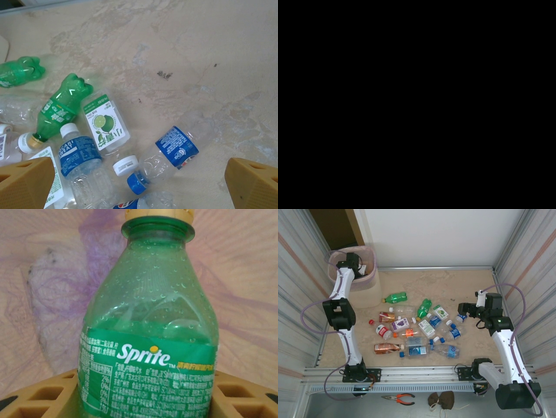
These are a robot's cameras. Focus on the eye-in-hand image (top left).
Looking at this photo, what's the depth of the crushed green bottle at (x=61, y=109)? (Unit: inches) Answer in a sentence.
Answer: In camera coordinates, the crushed green bottle at (x=61, y=109) has a depth of 12.6in.
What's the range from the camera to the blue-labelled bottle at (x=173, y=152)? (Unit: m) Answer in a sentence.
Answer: In camera coordinates, the blue-labelled bottle at (x=173, y=152) has a depth of 0.238m.
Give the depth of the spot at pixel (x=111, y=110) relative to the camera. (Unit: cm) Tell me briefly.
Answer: The depth of the spot at pixel (x=111, y=110) is 30.6cm.
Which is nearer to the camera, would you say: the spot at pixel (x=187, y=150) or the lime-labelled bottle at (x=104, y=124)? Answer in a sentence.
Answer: Of the spot at pixel (x=187, y=150) and the lime-labelled bottle at (x=104, y=124), nearest the camera position is the spot at pixel (x=187, y=150).
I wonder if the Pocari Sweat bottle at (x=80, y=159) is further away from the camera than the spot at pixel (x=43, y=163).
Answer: yes
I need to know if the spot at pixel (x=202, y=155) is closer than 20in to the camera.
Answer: yes
